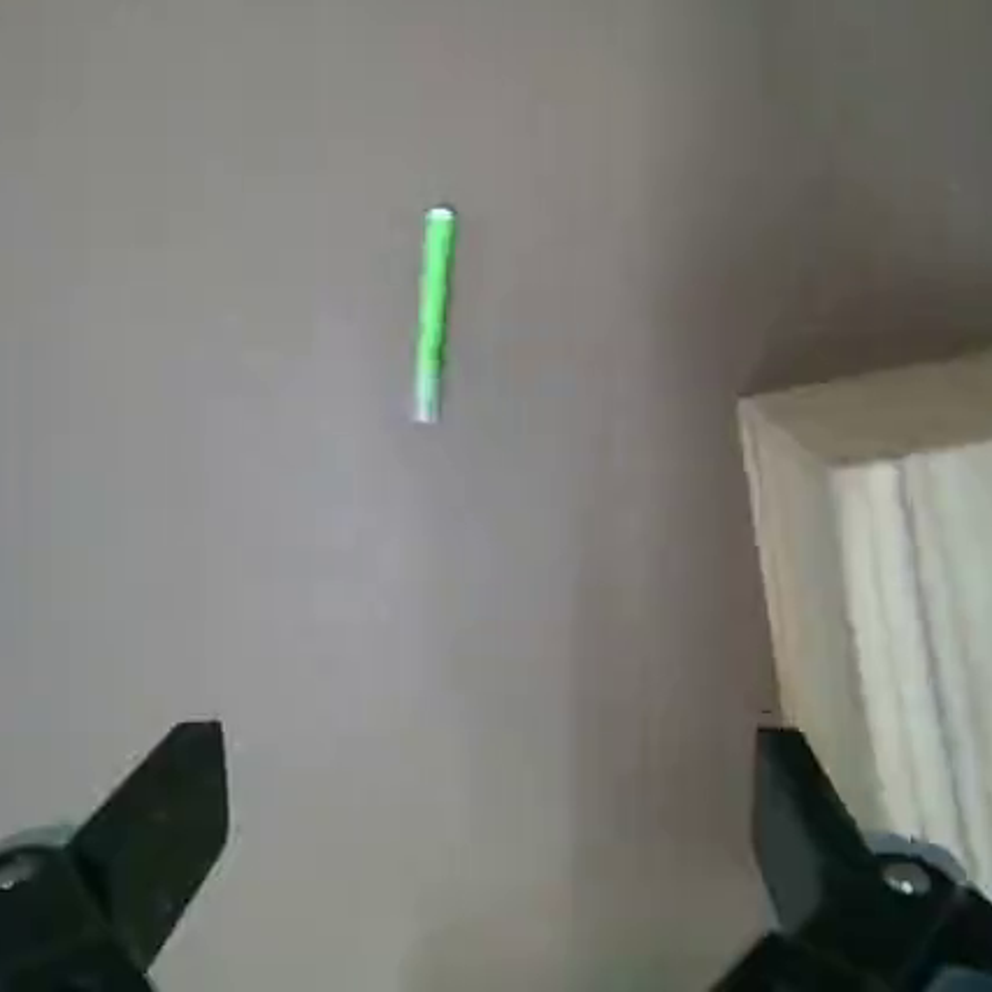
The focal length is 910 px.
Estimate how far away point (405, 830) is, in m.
0.635
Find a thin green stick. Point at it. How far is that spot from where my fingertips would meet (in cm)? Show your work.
Where the fingertips would meet: at (495, 740), depth ≈ 15.6 cm
Thin green stick: at (437, 249), depth ≈ 55.9 cm
Forward = object depth - fingertip depth = 55.9 - 15.6 = 40.3 cm
Right of the fingertips ≈ -5.7 cm
Down from the fingertips ≈ -17.3 cm
Distance = √(forward² + right² + down²) = √(40.3² + (-5.7)² + (-17.3)²) = 44.2 cm
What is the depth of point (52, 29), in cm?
54.1
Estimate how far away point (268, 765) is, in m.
0.628
